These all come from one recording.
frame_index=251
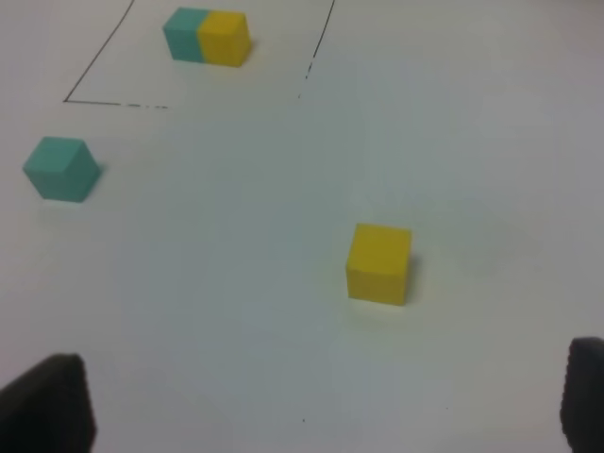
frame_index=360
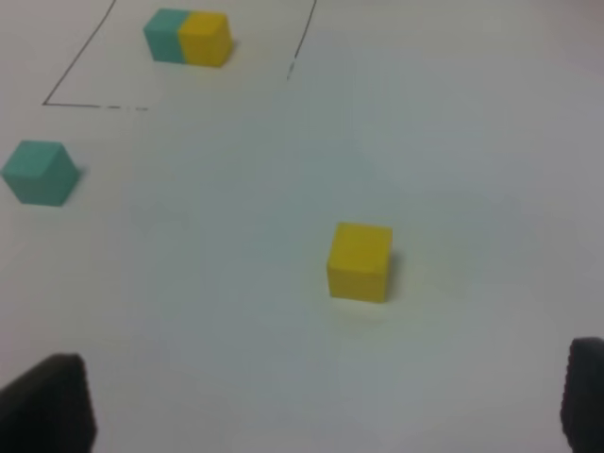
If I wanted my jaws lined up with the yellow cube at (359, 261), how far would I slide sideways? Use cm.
4.2 centimeters to the right
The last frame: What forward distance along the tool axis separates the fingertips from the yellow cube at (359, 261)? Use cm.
24.7 centimeters
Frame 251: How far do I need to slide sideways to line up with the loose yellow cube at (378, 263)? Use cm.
5.5 centimeters to the right
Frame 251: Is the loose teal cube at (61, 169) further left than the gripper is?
Yes
